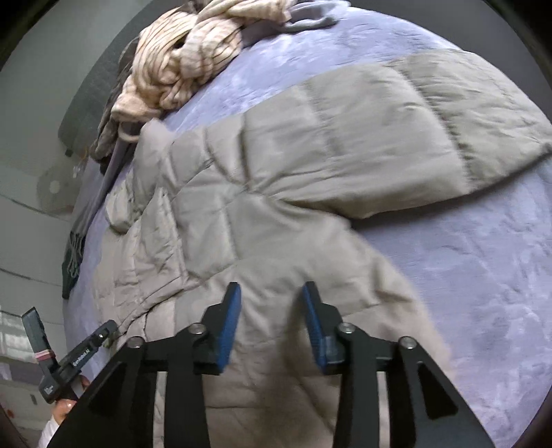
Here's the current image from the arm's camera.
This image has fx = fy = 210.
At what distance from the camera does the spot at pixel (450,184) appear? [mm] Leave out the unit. 84
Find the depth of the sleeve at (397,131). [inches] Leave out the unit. 4.2
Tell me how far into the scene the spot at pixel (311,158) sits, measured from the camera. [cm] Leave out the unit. 13.5
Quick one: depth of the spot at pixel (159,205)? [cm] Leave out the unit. 22.2
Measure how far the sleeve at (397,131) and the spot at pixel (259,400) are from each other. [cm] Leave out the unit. 20.0
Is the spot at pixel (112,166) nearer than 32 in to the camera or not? Yes
